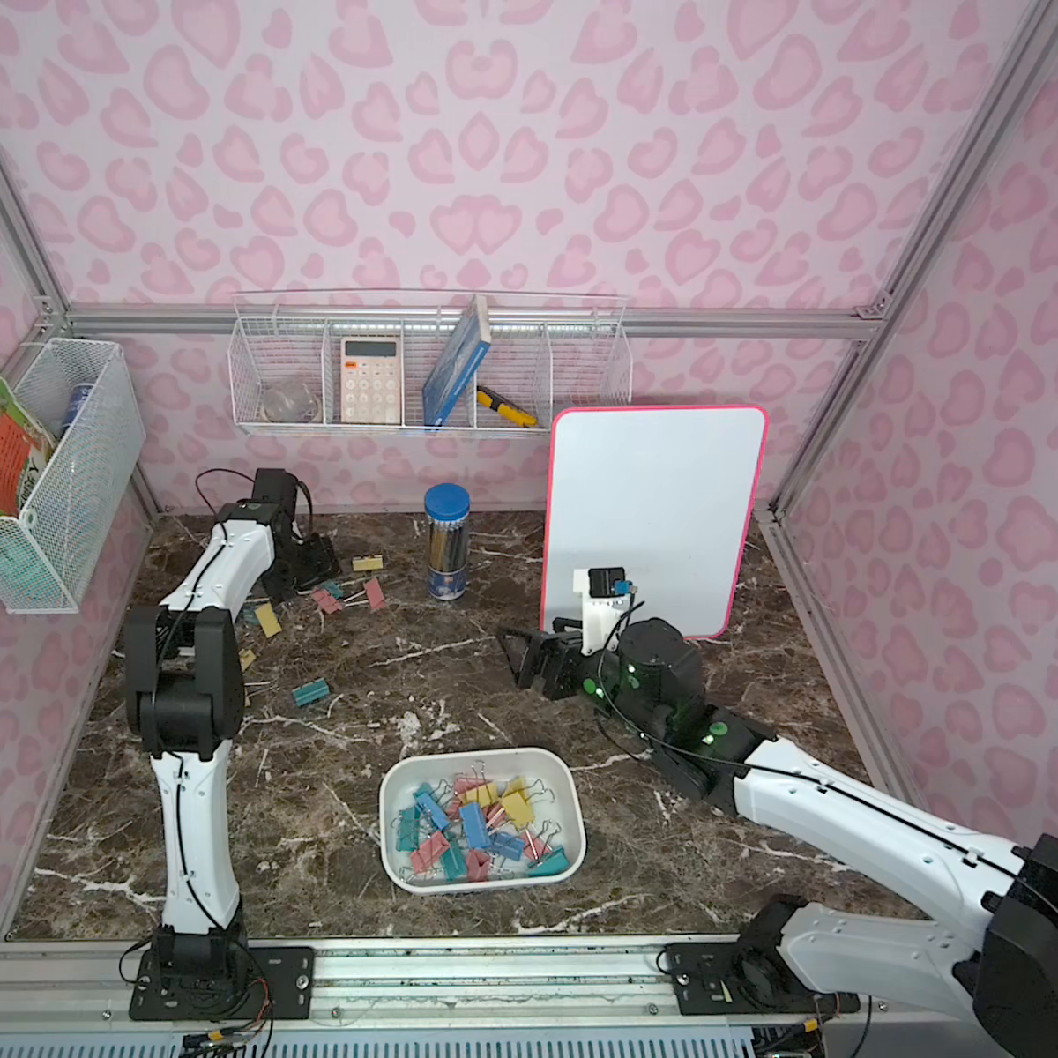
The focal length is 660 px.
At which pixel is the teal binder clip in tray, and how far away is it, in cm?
(409, 818), 85.2 cm
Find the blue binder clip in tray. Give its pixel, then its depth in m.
(433, 810), 0.850 m
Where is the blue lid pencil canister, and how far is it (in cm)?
(448, 505), 96.6 cm
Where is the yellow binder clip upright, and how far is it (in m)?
(266, 614), 1.047 m
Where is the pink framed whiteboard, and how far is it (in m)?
(660, 496), 0.892 m
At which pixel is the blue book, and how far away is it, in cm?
(469, 347), 87.9 cm
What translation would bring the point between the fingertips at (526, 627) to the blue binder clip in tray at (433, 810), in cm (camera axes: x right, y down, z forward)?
-11.1, 24.3, 6.6
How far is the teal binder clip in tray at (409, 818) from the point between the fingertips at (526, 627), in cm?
29.8
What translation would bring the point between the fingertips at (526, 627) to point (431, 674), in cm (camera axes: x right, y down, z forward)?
-11.4, 9.3, 22.6
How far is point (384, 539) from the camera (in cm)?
119.8
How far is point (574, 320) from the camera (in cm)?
95.4
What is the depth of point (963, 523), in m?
0.867
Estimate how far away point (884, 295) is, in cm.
94.6
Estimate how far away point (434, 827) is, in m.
0.835
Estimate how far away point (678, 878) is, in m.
0.824
